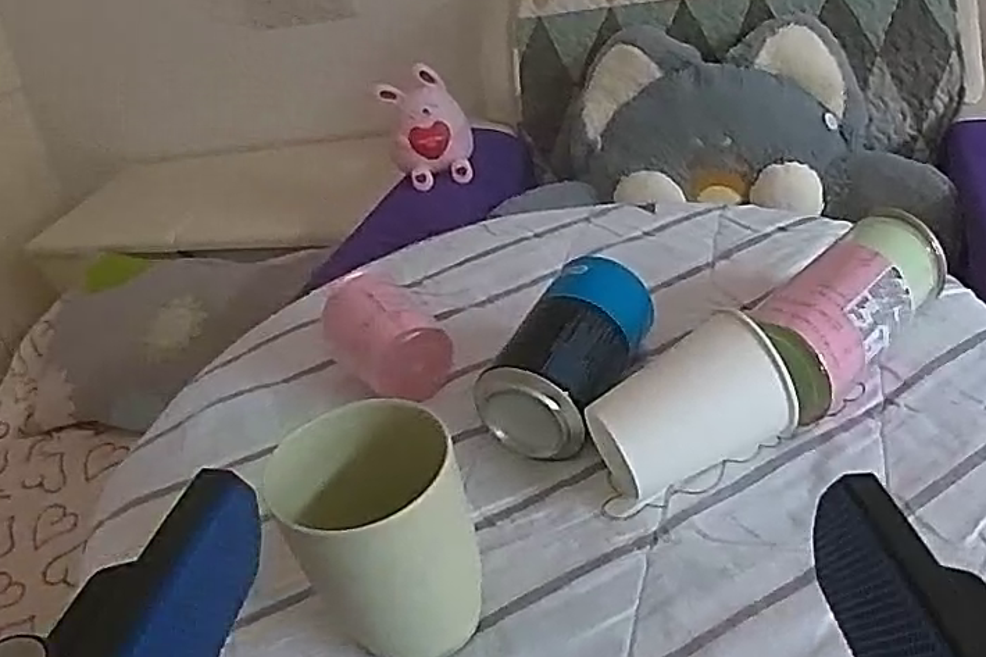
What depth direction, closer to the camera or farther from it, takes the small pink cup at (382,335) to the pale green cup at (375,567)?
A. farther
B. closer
B
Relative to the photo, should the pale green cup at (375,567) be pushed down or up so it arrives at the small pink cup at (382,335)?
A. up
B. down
A
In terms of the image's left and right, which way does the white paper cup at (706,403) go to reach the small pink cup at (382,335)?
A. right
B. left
B
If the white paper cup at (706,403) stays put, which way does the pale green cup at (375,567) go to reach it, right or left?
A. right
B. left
A
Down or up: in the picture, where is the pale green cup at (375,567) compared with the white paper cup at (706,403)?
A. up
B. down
B
